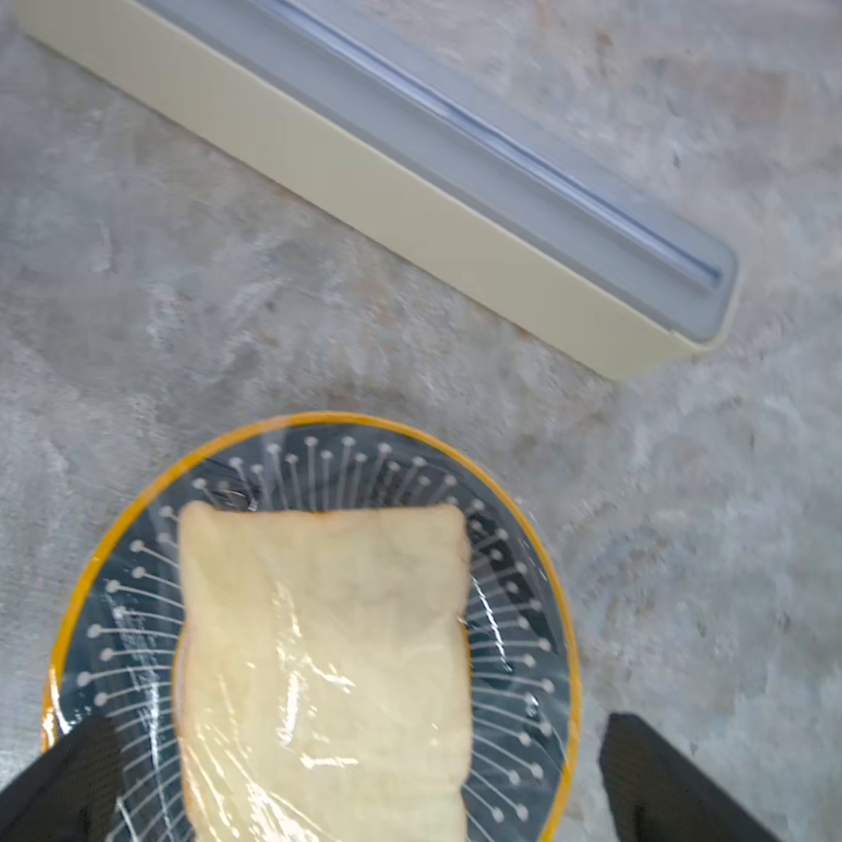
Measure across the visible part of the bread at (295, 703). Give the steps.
Real size ≈ 11.1 cm
Edge pixels: (176, 703), (470, 703)
Apparent size = 470 - 176 = 294 px
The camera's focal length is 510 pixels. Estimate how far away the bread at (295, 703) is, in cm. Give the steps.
Distance from the camera = focal length × real size / apparent size = 510 × 11.1 / 294 = 19.3 cm
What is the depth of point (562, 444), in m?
0.274
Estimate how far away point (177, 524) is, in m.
0.193
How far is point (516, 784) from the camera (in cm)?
20.9
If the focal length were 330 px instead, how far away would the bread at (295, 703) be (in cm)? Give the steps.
Distance from the camera = focal length × real size / apparent size = 330 × 11.1 / 294 = 12.5 cm
